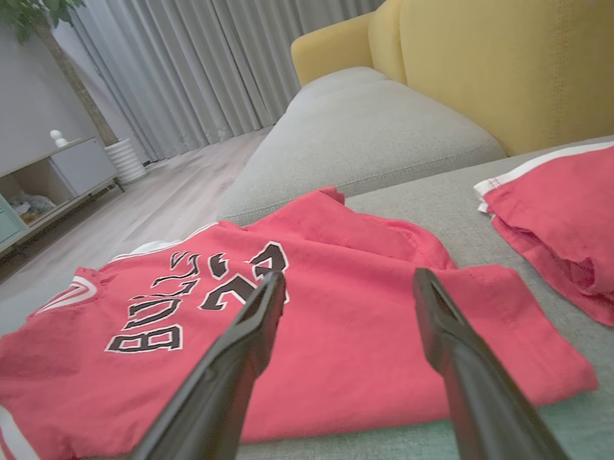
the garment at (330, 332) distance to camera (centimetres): 19.0
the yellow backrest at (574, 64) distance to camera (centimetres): 39.1
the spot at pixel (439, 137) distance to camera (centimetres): 54.9
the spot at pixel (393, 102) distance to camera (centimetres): 84.2
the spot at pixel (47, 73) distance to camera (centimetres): 295.0
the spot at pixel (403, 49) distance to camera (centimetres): 133.2
